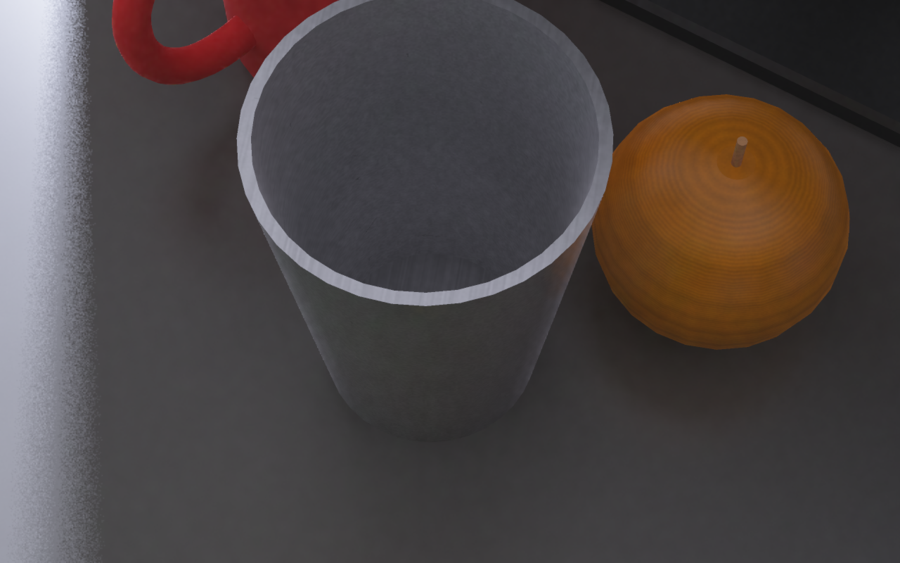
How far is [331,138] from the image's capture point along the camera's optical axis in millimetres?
418

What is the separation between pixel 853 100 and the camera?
491 millimetres

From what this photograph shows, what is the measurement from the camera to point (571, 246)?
0.364 meters

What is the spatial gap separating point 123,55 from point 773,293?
0.576 ft

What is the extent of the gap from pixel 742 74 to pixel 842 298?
74 millimetres

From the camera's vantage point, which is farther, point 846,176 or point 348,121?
point 846,176

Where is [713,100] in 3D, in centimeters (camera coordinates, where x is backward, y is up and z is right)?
(-44.1, 4.5, 6.6)

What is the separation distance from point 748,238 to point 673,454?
0.066 meters

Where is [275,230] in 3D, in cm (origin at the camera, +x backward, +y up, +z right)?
(-36.4, 1.1, -3.6)

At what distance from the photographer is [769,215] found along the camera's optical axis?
421 mm

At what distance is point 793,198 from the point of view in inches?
16.67

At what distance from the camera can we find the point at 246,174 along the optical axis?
370mm

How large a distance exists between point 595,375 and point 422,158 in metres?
0.075

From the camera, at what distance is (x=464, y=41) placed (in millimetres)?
402

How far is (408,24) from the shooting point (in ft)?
1.307

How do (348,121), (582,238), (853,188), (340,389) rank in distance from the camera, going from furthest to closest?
1. (853,188)
2. (340,389)
3. (348,121)
4. (582,238)

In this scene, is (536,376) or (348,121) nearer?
(348,121)

